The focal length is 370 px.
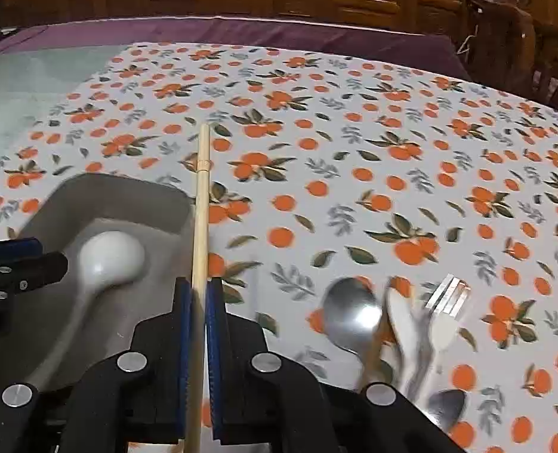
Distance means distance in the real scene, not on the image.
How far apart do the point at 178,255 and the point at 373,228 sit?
0.547 ft

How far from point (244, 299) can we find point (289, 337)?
4.4cm

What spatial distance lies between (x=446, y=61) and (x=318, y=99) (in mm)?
667

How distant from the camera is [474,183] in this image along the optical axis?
1.194 ft

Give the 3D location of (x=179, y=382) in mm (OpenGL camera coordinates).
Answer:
(-21, -36, -76)

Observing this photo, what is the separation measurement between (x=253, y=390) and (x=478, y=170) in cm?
39.6

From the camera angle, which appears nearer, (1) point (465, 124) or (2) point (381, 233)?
(2) point (381, 233)

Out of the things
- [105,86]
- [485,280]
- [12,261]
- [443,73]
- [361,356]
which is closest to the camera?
[12,261]

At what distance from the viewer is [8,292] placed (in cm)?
12.6

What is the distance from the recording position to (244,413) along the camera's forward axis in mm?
72

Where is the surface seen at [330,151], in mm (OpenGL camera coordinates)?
(57, 78, -388)

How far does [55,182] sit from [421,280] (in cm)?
37.0

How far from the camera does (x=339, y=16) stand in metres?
1.061

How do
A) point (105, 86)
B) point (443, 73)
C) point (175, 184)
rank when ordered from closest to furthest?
point (175, 184), point (105, 86), point (443, 73)

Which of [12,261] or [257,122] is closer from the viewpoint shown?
[12,261]

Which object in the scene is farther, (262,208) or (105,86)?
(105,86)

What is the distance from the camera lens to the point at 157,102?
459 millimetres

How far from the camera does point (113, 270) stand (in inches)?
9.74

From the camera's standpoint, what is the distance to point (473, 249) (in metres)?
0.302

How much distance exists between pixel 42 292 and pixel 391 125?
415mm

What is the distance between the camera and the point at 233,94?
0.472 metres

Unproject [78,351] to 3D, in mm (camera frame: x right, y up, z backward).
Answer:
(-135, -91, -218)

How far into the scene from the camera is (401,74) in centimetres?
54.2
